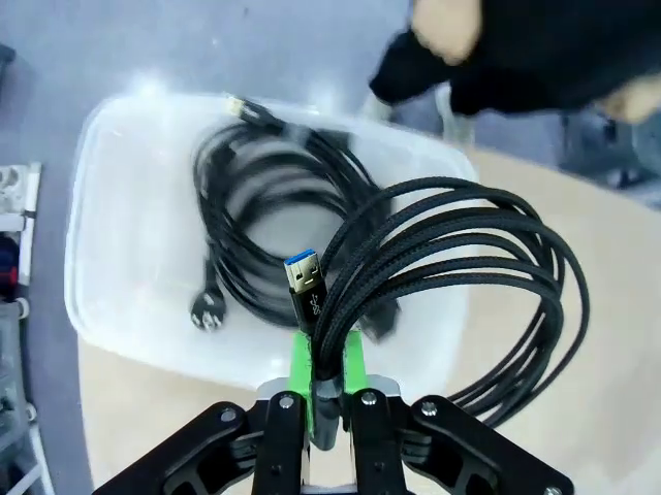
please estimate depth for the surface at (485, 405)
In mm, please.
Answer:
169 mm
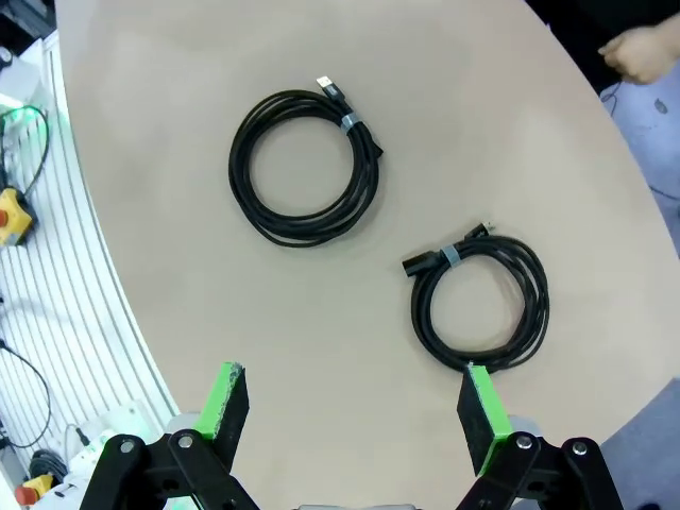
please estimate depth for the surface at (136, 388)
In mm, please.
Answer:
514 mm
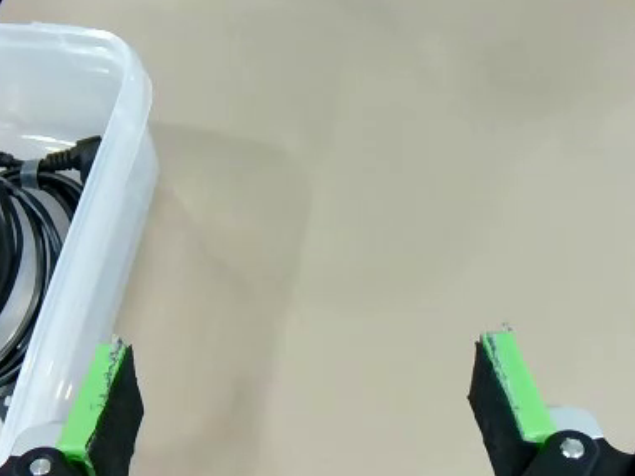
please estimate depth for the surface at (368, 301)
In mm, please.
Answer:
379 mm
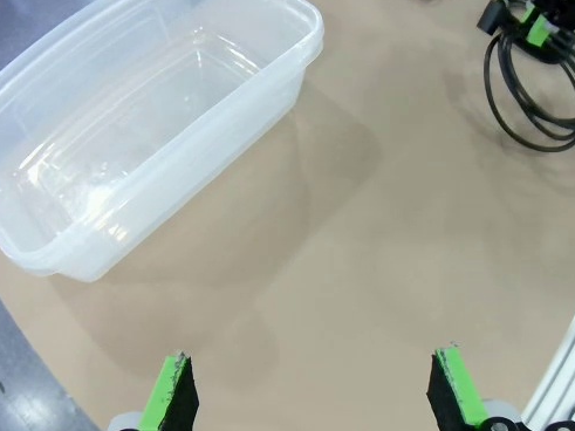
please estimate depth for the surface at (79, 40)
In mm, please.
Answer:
373 mm
